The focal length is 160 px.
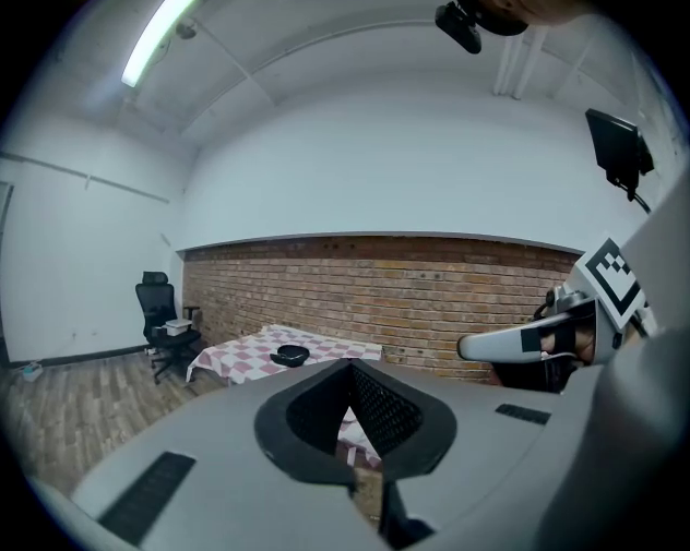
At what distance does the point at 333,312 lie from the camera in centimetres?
109.8

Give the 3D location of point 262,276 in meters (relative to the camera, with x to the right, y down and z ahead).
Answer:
(-0.696, 0.009, 1.312)

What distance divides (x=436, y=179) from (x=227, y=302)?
1.998m

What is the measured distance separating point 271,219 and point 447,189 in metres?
1.176

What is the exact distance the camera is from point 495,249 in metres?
0.804

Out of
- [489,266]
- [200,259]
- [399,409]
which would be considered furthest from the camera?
[200,259]

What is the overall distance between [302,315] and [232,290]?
2.805 feet

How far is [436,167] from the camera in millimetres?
790

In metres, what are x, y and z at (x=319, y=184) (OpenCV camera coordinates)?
(-0.173, -0.610, 1.023)

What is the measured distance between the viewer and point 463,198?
0.748 m

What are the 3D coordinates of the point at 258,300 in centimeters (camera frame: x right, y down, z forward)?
(-74.3, 21.4, 131.4)

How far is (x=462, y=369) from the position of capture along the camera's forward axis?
32.11 inches

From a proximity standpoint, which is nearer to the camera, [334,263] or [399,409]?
[399,409]

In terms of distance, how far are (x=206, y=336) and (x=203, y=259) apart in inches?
36.93

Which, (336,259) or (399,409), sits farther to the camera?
(336,259)

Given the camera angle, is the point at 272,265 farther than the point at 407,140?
Yes

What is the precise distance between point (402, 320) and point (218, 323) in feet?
5.927

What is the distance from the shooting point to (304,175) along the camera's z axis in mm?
1069

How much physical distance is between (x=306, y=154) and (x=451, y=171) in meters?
1.013

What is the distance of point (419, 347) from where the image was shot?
91.3 centimetres

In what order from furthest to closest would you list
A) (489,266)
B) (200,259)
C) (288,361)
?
(200,259) > (489,266) > (288,361)

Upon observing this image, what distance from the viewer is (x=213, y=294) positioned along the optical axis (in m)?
1.544

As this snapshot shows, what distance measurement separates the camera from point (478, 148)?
2.288ft
